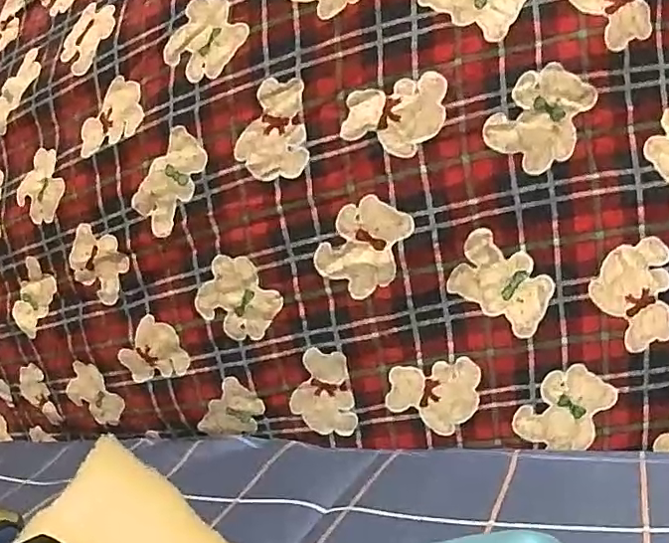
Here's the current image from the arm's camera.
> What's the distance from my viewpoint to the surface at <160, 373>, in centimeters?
Depth: 51.8 cm.
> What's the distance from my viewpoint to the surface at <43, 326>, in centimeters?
Depth: 55.7 cm.
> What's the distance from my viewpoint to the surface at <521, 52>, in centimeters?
Depth: 37.3 cm.
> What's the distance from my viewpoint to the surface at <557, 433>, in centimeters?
Depth: 40.4 cm.
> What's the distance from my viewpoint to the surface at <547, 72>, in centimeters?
Depth: 36.8 cm.
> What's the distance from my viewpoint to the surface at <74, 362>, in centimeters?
Depth: 55.4 cm.
